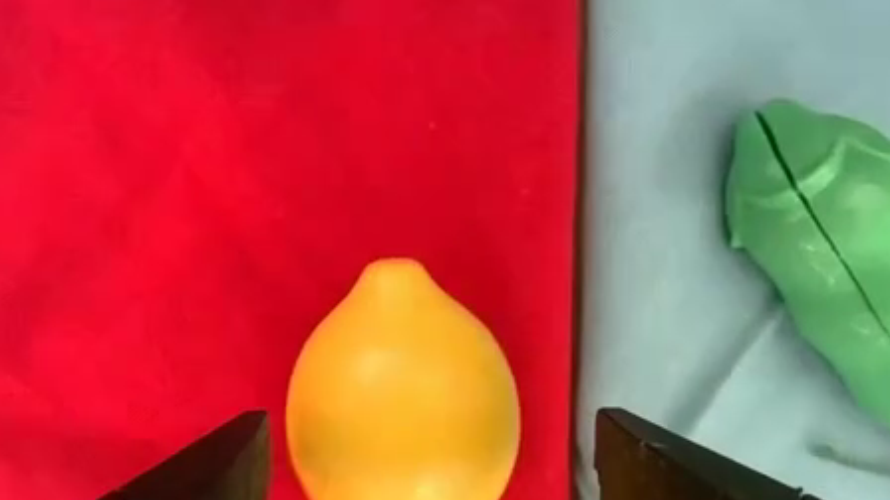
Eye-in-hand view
relative to the red cloth at (12, 199), is the blue cloth at (668, 82) left or right in the picture?
Right.
Given the yellow lemon, is the red cloth at (12, 199) left or right of it in the image?
Left.
For the red cloth at (12, 199) to reach the blue cloth at (668, 82), which vertical direction in the image does it need to move?
Up.
With respect to the picture, does the blue cloth at (668, 82) head down or up to reach the yellow lemon?
Down.
